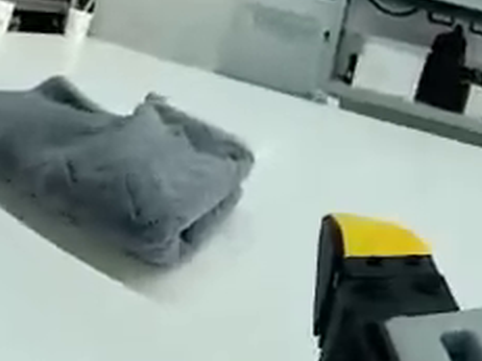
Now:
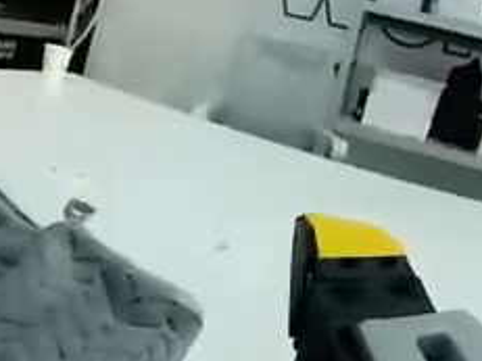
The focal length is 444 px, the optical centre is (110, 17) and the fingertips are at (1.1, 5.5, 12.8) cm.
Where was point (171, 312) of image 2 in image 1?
[232, 150]
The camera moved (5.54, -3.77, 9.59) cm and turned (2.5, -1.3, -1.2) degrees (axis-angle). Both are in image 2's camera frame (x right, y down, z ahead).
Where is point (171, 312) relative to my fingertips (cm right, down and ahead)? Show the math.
In image 1: (232, 150)
Lens distortion: too large to triangulate
Estimated depth ≈ 20.6 cm
Right of the camera ≈ 3.4 cm
Down from the camera ≈ 16.4 cm
From the fingertips = (right, down, depth) − fingertips = (3.4, 16.4, 20.6) − (1.1, 5.5, 12.8) = (2.3, 10.9, 7.8) cm
Would closing now pinch that exact spot? no
